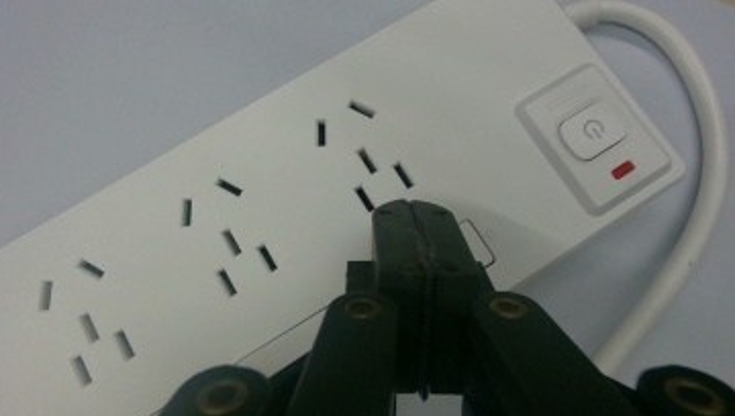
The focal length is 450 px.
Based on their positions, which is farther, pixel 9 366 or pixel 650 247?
pixel 650 247

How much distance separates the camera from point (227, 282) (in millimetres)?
121

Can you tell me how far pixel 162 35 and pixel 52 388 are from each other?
12.4 centimetres

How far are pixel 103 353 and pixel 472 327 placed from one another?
0.333ft

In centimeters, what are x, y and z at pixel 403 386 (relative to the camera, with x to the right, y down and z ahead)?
(0.6, 3.2, 7.9)

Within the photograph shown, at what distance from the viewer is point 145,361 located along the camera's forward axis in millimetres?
117

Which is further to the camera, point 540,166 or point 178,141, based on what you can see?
point 178,141

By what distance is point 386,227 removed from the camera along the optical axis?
8.9cm

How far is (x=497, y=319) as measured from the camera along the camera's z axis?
0.223ft

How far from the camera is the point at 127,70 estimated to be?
0.165 m

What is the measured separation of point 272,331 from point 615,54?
0.151 metres

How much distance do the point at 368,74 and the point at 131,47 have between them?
0.097 metres

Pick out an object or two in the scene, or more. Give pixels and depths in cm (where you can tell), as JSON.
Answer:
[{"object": "power strip", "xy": [243, 190], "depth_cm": 12.7}, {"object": "red lamp", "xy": [623, 172], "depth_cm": 12.2}, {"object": "rocker switch", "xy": [593, 131], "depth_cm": 12.5}, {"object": "white cable", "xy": [699, 202]}]

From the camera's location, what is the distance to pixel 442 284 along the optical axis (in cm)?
7.5

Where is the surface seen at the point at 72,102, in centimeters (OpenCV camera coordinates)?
(-10.8, -3.9, 16.2)

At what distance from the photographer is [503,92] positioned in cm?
13.1

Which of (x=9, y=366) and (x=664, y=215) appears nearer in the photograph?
(x=9, y=366)

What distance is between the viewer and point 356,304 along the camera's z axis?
7.4cm
